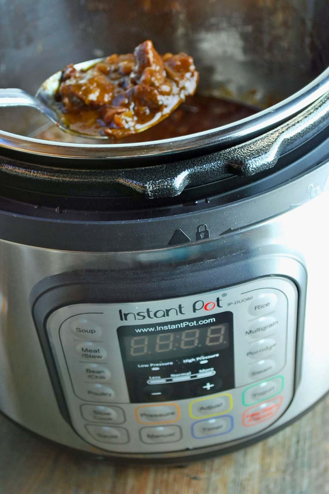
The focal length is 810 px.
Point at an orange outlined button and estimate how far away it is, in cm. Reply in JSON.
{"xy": [158, 413], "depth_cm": 58.7}
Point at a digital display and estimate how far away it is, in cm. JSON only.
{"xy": [176, 343], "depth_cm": 54.2}
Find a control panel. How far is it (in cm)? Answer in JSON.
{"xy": [176, 367], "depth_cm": 55.7}
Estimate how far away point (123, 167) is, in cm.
49.2
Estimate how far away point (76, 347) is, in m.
0.54
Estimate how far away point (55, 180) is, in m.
0.49
